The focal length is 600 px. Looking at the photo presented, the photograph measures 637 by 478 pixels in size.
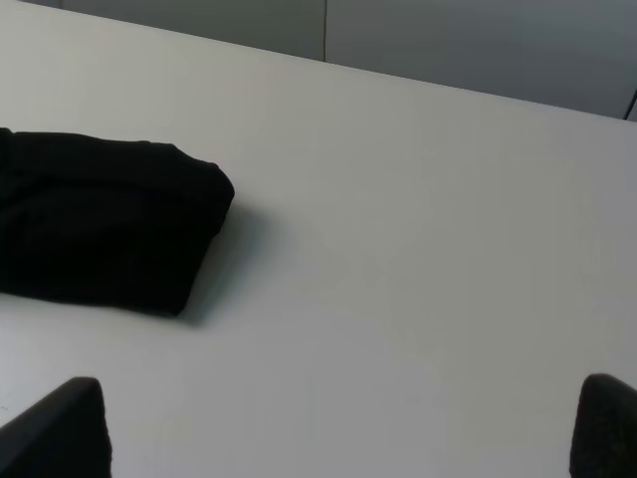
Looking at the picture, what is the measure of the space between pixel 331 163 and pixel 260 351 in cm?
21.4

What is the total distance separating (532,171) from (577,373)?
0.709ft

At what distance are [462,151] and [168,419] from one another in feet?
1.21

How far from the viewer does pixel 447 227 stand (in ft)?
1.70

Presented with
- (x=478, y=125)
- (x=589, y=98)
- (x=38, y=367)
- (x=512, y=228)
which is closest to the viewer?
(x=38, y=367)

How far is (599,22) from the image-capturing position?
0.67 metres

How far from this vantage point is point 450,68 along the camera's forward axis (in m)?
0.77

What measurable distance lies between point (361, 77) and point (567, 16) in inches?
9.48

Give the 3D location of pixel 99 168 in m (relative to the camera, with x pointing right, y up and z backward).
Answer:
(-0.176, 0.060, -0.488)

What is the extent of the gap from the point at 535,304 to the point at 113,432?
1.039 ft

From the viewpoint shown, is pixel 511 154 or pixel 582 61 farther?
pixel 582 61

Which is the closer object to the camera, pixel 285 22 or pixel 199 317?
pixel 199 317

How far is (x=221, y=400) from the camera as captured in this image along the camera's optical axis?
1.329ft

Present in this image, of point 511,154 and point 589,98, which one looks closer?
point 511,154

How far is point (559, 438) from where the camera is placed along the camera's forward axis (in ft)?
1.28

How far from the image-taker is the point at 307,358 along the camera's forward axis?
42.8cm

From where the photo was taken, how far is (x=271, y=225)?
20.22 inches

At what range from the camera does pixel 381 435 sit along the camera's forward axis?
1.280 ft

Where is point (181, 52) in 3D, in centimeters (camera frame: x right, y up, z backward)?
(-15.6, 22.1, -69.7)

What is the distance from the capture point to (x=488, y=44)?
73.1cm

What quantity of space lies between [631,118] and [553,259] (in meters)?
0.34

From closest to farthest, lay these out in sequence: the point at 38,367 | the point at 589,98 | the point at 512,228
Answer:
the point at 38,367
the point at 512,228
the point at 589,98

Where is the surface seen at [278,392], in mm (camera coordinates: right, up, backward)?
(-26, -102, -409)
